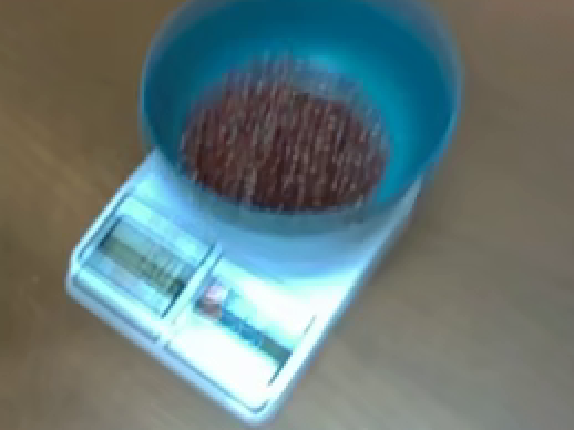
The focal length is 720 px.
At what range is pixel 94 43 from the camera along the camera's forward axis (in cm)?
53.4

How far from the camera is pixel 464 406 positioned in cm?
41.0

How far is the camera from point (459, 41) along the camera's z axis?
53.3 cm

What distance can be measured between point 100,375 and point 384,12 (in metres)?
0.27

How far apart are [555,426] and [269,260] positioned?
18.3 cm

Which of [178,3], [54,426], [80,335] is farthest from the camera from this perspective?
[178,3]

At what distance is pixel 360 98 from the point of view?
455 mm

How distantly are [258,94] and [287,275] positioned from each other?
11.3 cm

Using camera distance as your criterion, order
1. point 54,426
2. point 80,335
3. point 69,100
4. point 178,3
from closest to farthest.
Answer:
point 54,426, point 80,335, point 69,100, point 178,3

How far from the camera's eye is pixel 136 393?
0.41 meters

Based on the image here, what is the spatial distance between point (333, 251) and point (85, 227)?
0.17 m

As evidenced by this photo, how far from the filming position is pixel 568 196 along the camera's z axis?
47.3 centimetres

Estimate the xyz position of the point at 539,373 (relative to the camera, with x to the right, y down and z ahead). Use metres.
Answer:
(0.142, 0.091, 0.419)

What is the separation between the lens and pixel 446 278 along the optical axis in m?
0.45

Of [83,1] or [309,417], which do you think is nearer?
[309,417]

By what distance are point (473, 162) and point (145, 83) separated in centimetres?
22.3

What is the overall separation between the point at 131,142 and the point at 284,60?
0.389 ft

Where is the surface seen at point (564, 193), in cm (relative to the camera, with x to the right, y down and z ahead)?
(17.3, -1.2, 47.4)

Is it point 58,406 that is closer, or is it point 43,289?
point 58,406

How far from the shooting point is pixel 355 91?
0.46 metres

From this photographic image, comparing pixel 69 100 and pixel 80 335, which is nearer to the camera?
pixel 80 335

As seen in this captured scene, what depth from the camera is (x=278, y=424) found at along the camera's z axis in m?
0.40

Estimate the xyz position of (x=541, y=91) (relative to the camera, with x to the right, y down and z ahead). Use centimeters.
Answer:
(17.1, -8.3, 51.2)
